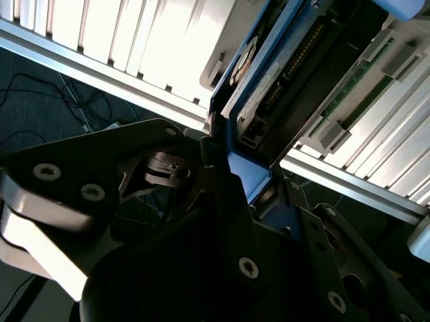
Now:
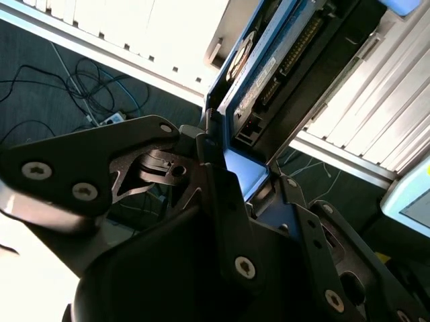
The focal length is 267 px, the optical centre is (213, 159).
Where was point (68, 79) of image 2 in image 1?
[64, 88]
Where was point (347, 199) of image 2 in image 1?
[356, 213]
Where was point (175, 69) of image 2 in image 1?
[169, 88]
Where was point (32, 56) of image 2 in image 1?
[27, 64]
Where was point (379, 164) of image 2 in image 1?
[407, 197]
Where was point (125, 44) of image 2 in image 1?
[109, 60]
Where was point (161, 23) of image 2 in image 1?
[151, 36]
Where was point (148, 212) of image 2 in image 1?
[148, 225]
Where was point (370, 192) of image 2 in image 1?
hidden
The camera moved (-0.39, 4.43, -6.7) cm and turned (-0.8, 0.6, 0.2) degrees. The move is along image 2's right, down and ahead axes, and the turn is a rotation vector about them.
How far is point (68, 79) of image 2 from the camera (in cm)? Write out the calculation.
In image 1: (64, 88)
Lens distortion: small
With the camera's turn undone = (64, 88) rotated by (0.8, -0.6, -0.2) degrees = (59, 84)
Disparity in x = 59 − 68 = -9 px, too small to triangulate
Depth by eye ≈ 129.6 cm
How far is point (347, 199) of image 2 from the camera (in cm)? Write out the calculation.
In image 1: (356, 213)
Lens distortion: small
With the camera's turn undone = (356, 213) rotated by (0.8, -0.6, -0.2) degrees = (352, 208)
Disparity in y = 208 − 199 = 9 px, too small to triangulate
Depth by eye ≈ 160.2 cm
